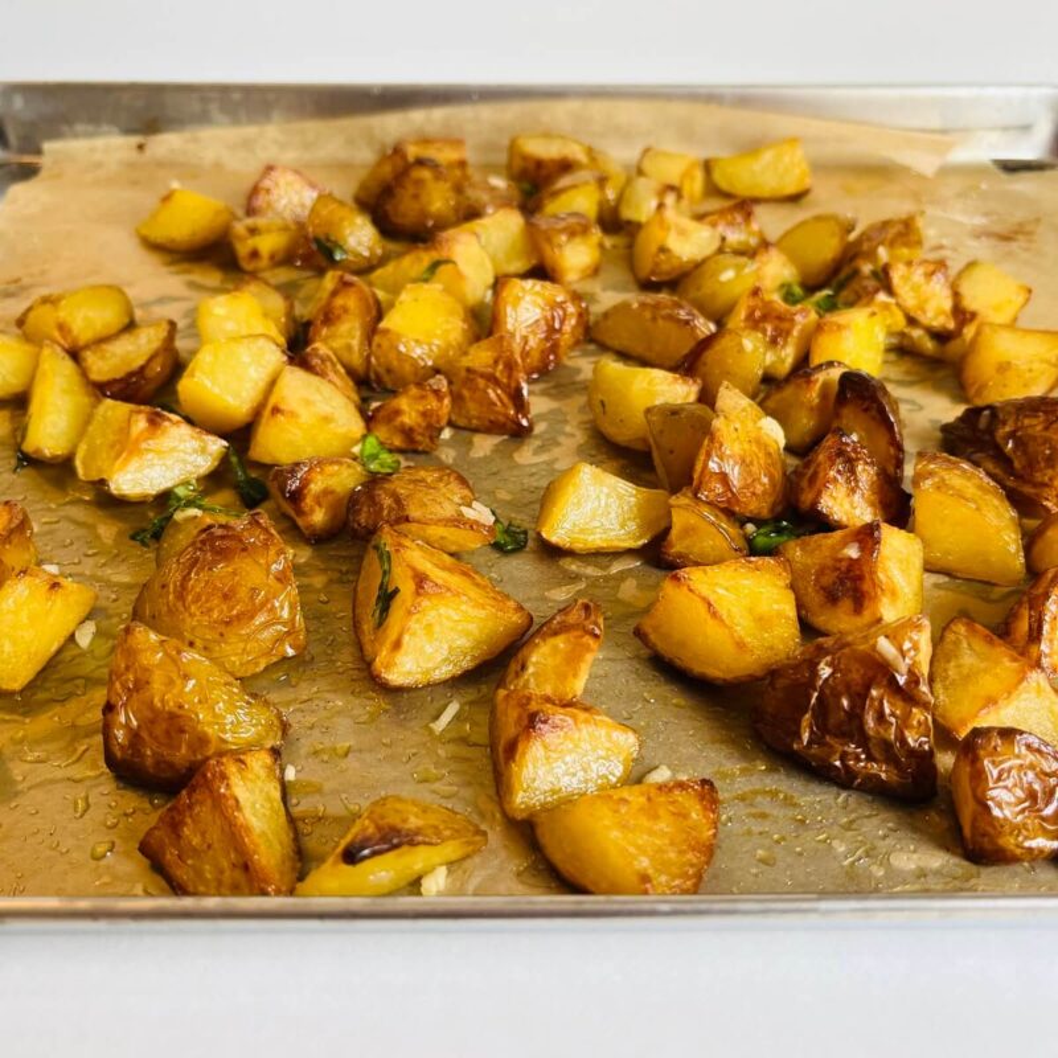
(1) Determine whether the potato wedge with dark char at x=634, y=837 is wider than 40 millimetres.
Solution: no
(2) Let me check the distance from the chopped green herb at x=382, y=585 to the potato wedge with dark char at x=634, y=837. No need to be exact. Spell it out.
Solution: ninety-seven millimetres
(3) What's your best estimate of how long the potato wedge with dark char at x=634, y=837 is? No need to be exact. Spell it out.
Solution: thirty-eight millimetres
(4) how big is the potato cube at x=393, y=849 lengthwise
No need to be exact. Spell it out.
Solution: forty millimetres
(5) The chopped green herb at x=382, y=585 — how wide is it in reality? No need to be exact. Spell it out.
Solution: five millimetres
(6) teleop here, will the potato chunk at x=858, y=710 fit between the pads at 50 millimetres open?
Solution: yes
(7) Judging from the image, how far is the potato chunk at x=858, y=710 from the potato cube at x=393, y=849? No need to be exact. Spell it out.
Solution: one hundred ten millimetres
